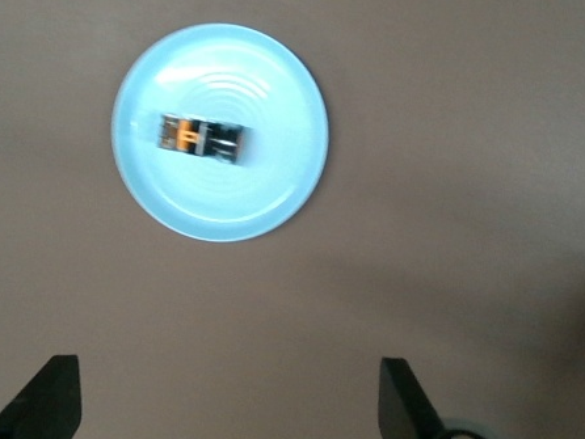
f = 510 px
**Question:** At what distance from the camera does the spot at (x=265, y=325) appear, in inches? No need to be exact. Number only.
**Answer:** 19

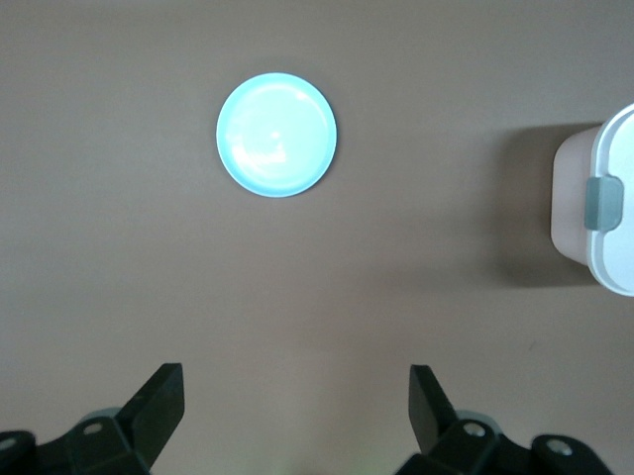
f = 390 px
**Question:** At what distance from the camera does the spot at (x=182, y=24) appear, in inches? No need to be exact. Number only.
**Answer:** 23

